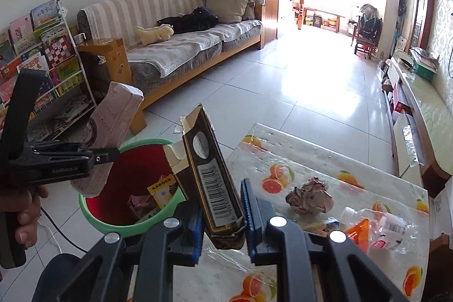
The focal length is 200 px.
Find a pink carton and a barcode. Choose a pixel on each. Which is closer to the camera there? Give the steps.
Pink carton: pixel (110, 121), depth ~ 20.6 cm
Barcode: pixel (221, 206), depth ~ 9.0 cm
Depths: 9.0 < 20.6
Answer: barcode
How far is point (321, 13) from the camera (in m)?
3.616
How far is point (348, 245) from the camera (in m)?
0.055
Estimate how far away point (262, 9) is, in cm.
197.3
